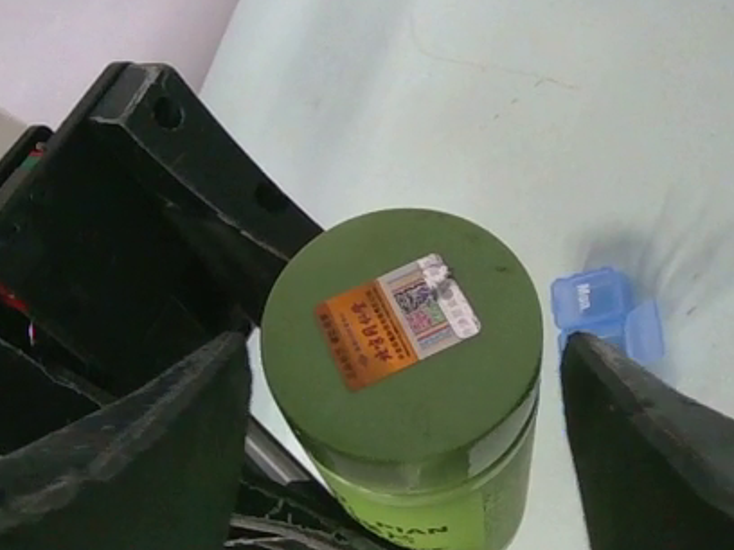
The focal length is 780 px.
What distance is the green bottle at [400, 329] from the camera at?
about 13.2 centimeters

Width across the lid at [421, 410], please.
about 4.8 centimeters

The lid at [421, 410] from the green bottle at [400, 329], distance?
about 1.5 centimeters

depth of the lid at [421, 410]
about 12.4 centimeters

